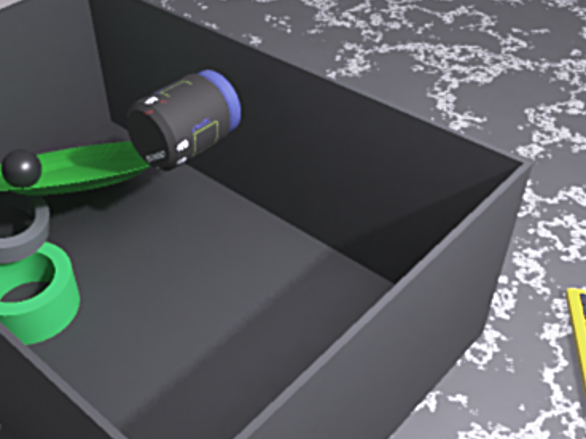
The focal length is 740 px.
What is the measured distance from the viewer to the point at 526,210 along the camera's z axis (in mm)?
917

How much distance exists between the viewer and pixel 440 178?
0.696 meters

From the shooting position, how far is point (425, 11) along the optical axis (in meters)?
1.302

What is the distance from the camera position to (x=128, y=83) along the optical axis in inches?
38.08

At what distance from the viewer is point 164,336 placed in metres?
0.758

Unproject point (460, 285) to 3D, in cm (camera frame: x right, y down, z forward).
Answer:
(13.9, 5.5, 62.9)

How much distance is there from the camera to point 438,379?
720 mm

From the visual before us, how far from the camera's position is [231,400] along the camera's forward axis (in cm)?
70.2

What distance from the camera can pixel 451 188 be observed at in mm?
693

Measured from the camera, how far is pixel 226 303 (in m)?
0.794

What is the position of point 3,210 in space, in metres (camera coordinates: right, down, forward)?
(-0.365, -0.011, 0.903)

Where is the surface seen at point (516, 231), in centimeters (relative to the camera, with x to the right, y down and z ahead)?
(26.0, 1.4, 88.9)

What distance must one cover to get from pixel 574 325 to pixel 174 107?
1.496 feet
